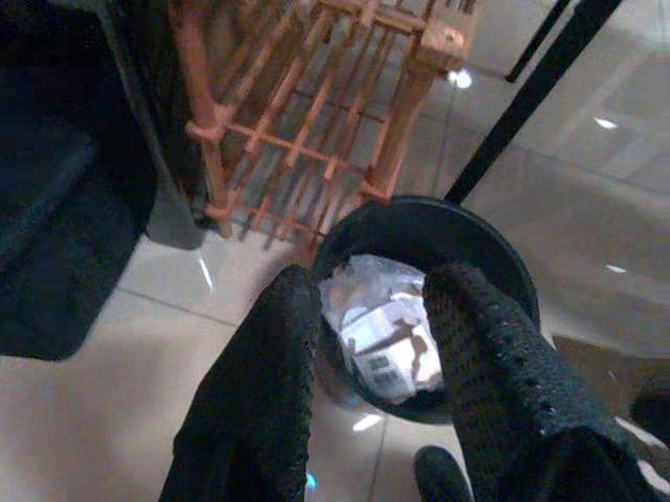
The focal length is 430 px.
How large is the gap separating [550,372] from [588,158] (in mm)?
1001

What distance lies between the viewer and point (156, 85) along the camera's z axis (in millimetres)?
421

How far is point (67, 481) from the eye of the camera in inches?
20.85

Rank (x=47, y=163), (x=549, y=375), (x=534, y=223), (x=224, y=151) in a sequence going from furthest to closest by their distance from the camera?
(x=534, y=223) → (x=224, y=151) → (x=47, y=163) → (x=549, y=375)

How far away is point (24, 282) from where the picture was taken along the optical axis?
0.45m

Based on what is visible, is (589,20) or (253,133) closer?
(589,20)

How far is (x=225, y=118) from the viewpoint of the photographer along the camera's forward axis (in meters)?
0.47

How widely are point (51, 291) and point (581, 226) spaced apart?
0.89m

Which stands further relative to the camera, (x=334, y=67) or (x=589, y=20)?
(x=334, y=67)

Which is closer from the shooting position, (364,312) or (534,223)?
(364,312)

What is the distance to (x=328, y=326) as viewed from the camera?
48.4 cm

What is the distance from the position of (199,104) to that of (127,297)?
35.2 centimetres

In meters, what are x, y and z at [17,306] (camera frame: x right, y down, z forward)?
(-0.346, 0.061, 0.452)

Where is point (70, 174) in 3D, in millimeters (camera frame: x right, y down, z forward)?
(-293, -83, 460)

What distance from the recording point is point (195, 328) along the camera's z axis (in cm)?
64.2

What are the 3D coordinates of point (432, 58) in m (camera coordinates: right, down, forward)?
(0.068, -0.141, 0.310)

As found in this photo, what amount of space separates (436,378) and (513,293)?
0.13 m

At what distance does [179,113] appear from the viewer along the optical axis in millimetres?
475

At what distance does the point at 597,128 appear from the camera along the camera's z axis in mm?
938

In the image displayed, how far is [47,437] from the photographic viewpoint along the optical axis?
1.792 ft

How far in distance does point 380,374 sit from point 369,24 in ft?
1.14

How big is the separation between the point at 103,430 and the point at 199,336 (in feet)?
0.56

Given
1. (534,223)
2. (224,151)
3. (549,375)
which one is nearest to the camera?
(549,375)
